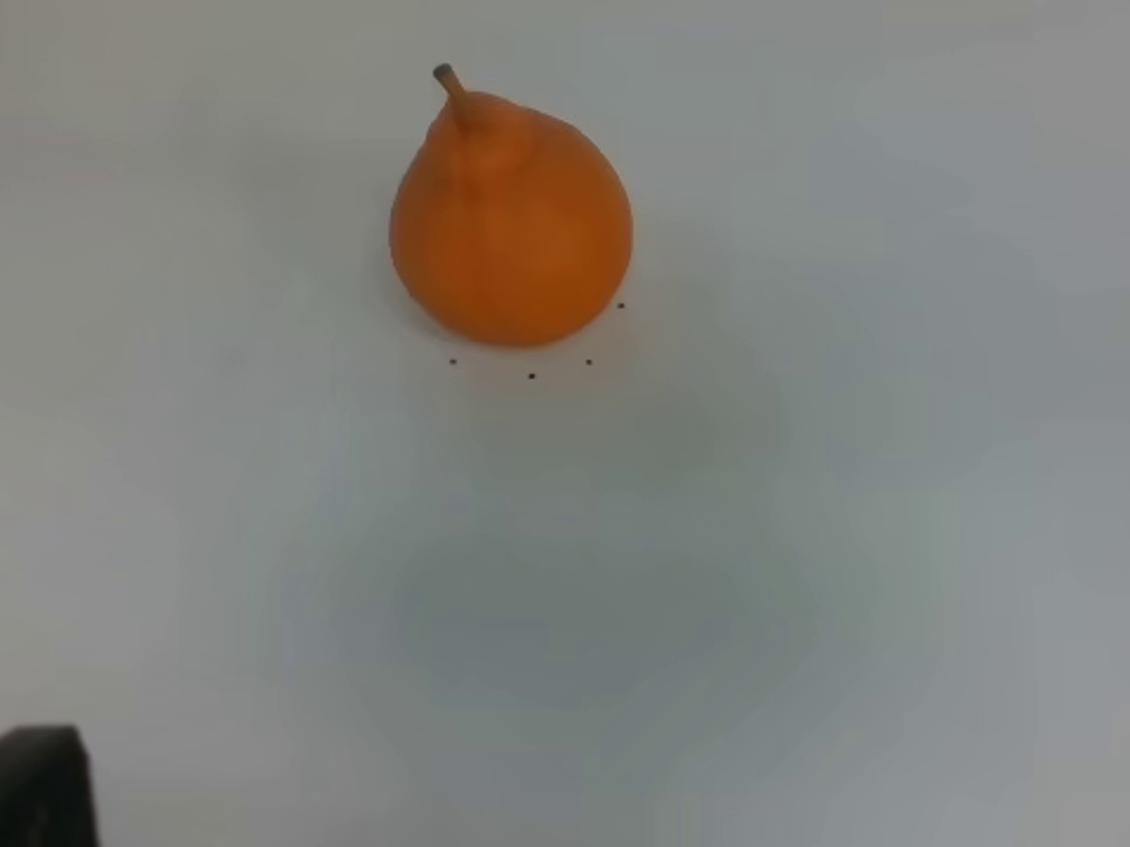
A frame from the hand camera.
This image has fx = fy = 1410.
Input: i wonder if the orange is wider than 60 millimetres
Output: Yes.
Input: Depth of the orange from the viewer, in millimeters? Roughly is fine. Don't use digits.
Output: Four hundred fifty-one millimetres.
